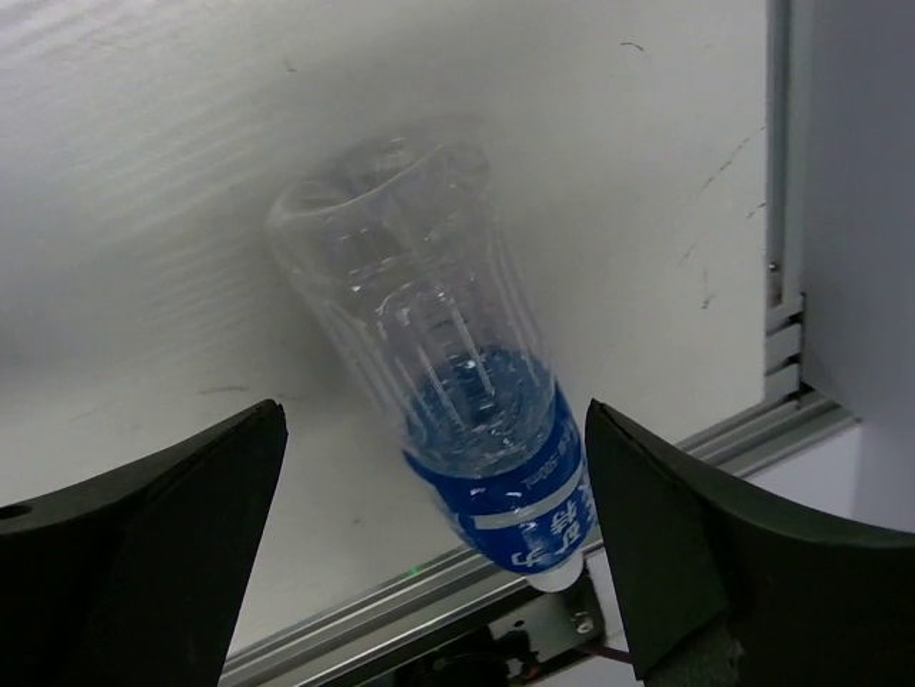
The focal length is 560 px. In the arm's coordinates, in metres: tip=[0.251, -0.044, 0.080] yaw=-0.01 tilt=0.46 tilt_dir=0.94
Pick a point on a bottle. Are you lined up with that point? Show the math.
Bottle: at (386, 239)
Going straight down, the gripper lands at: (390, 308)
Gap right in the image ≈ 0.000 m
Gap up in the image ≈ 0.026 m
Image right, in the arm's axes = (cos(yaw), sin(yaw)) = (cos(-0.01), sin(-0.01)) = (1.000, -0.010)
Image up, in the arm's axes = (-sin(yaw), cos(yaw)) = (0.010, 1.000)
Move = gap right × image right + gap up × image up = 0.000 × (1.000, -0.010) + 0.026 × (0.010, 1.000) = (0.000, 0.026) m
Goal = tip + move = (0.251, -0.044) + (0.000, 0.026) = (0.251, -0.018) m
Length of the move = √(0.000² + 0.026²) = 0.026 m
Lined up (within 0.02 m)? 0.026 ≥ 0.02, so no
